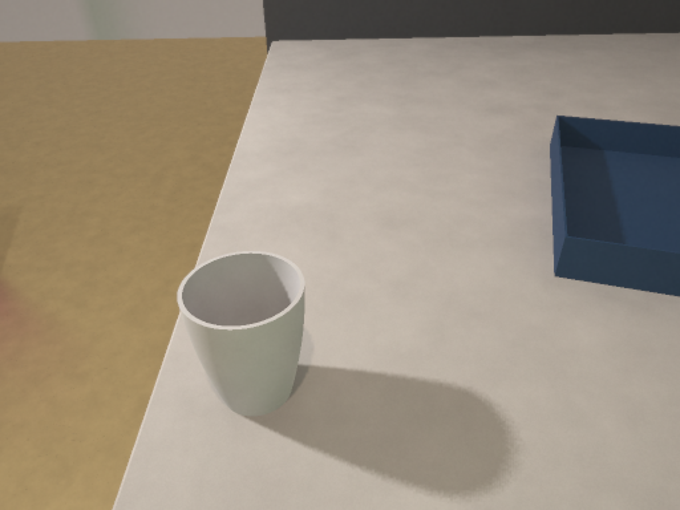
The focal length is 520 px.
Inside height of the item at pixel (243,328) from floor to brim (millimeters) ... 65
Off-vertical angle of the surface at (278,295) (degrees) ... 6
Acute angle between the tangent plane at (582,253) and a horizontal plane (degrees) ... 90
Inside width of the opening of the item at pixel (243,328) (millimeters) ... 53
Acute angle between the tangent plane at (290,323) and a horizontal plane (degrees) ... 87
